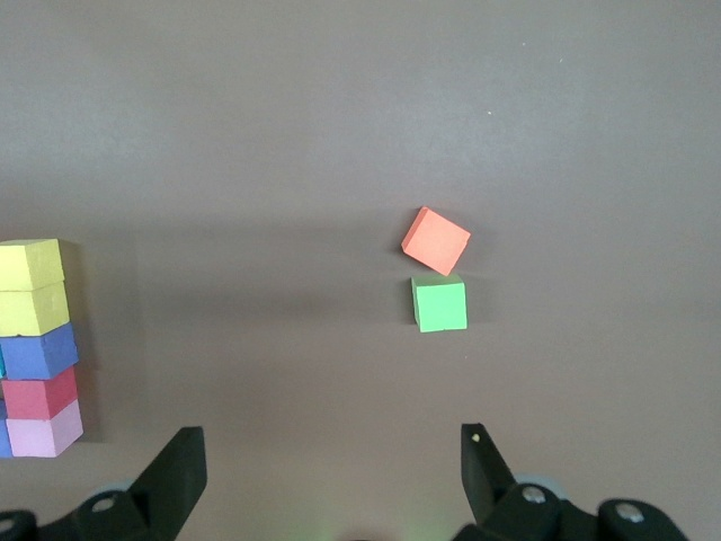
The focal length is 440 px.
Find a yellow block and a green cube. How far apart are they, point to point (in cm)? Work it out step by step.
Yellow block: pixel (36, 312), depth ≈ 56.0 cm
Green cube: pixel (439, 295), depth ≈ 53.2 cm
Gap across the image ≈ 51.7 cm
Depth gap = 56.0 − 53.2 = 2.8 cm
Distance = √(gap across the image² + depth gap²) = √(51.7² + 2.8²) = 51.8 cm
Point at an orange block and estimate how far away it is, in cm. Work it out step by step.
Location: (434, 241)
Edge pixels: (411, 227), (460, 255)
Apparent size = √((460 − 411)² + (255 − 227)²) = 56 px
Real size ≈ 6.7 cm
Distance = focal length × real size / apparent size = 440 × 6.7 / 56 = 52.6 cm
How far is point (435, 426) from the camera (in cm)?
63.9
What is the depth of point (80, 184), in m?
0.582
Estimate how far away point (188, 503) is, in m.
0.134
